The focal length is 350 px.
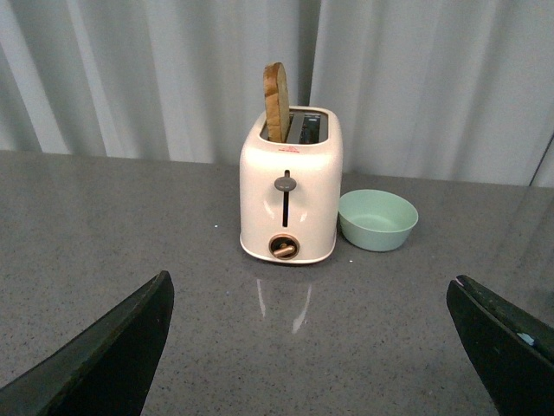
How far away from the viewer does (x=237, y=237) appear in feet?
1.73

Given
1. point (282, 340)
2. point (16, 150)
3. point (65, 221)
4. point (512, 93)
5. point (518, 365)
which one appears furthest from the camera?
point (16, 150)

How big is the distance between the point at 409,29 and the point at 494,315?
611 millimetres

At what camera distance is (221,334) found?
0.38 metres

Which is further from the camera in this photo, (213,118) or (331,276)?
(213,118)

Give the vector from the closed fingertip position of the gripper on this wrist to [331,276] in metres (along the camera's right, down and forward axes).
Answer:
(0.063, 0.063, 0.356)

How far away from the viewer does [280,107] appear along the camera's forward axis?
42.2 centimetres

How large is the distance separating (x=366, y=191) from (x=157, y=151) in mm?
471

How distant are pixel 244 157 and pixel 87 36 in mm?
454

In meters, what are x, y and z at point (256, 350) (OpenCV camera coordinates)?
(-0.021, 0.143, 0.358)

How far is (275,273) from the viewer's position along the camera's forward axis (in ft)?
1.51

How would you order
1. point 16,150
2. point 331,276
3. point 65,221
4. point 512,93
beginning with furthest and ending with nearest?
1. point 16,150
2. point 512,93
3. point 65,221
4. point 331,276

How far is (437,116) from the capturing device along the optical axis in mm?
648

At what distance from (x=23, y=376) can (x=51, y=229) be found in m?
0.57

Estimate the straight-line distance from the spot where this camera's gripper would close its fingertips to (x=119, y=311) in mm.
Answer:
50

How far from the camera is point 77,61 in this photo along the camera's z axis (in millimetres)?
665

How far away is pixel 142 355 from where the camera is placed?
0.08 m

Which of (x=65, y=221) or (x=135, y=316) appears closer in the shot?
(x=135, y=316)

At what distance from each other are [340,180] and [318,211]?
1.85 inches

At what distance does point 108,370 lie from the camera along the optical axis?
6.9 centimetres

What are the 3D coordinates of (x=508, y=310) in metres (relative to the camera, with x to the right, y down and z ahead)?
(0.054, 0.023, 0.080)

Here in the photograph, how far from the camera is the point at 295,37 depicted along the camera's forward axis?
602 millimetres

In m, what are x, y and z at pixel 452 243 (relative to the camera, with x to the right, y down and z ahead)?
(0.268, 0.047, 0.525)

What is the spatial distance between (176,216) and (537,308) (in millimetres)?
521

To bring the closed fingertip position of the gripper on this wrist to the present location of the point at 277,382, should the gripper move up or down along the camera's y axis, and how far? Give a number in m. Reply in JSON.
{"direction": "down", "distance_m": 0.141}

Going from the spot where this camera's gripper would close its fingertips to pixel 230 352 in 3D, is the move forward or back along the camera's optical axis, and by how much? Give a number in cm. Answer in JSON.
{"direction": "forward", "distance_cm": 25.5}

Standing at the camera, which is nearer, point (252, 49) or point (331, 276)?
point (331, 276)
